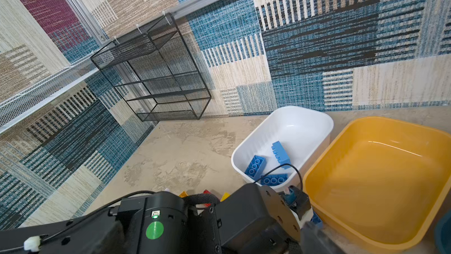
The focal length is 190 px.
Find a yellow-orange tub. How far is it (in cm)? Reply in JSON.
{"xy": [380, 179], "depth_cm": 36.9}
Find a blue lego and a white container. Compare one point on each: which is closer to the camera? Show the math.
Blue lego: at (279, 152), depth ≈ 47.4 cm
White container: at (299, 127), depth ≈ 53.7 cm
Depths: 47.4 < 53.7
Closer to the camera: blue lego
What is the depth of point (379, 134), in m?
0.410
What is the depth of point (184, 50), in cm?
66.8
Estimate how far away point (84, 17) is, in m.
0.736
